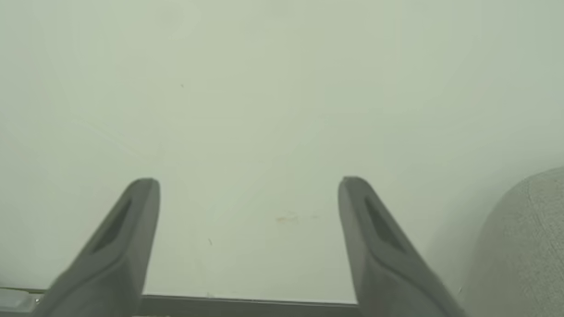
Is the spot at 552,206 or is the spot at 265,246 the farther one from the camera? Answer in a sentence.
The spot at 265,246 is farther.
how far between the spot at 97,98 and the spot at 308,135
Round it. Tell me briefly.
roughly 12 inches
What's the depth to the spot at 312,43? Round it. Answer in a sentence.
The camera is 21 inches from the spot at 312,43.
